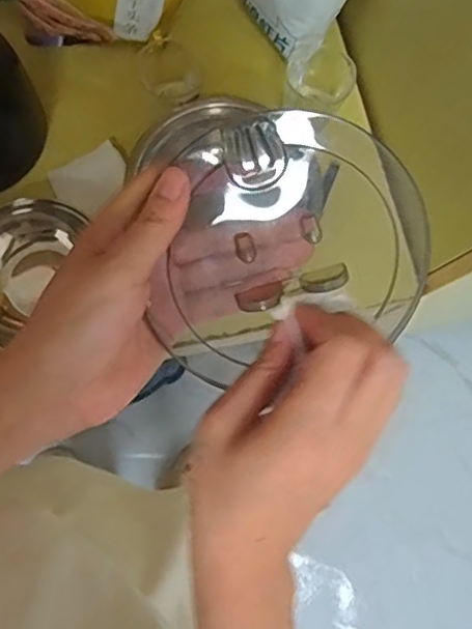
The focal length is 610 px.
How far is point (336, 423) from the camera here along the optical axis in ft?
0.87

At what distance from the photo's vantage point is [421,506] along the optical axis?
1.51m

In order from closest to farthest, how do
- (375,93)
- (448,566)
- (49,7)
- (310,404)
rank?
(310,404) → (49,7) → (375,93) → (448,566)

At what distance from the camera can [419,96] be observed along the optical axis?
0.70 metres

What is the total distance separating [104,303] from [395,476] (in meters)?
1.38

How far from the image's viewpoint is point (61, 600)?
0.31m

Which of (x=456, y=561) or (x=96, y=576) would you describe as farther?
(x=456, y=561)

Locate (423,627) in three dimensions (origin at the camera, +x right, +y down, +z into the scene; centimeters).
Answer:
(41.5, 69.0, 148.1)

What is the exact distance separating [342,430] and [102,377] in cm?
10.7

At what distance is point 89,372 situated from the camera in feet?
0.88

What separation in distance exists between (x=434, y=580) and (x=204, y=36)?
1322 mm

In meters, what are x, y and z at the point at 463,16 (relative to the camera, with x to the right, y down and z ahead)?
(0.243, -0.320, 0.633)

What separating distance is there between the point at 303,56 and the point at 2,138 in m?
0.34

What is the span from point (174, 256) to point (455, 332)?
1.30 metres

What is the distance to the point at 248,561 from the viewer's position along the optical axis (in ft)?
0.94

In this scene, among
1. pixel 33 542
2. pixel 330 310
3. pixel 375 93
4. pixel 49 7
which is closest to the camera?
pixel 330 310

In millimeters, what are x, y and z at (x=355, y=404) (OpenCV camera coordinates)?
(50, 37, 270)

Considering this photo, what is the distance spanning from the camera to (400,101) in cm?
71.4

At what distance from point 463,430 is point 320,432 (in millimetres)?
1361

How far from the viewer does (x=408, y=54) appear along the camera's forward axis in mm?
678

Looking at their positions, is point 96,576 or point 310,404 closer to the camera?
point 310,404

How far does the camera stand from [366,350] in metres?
0.27
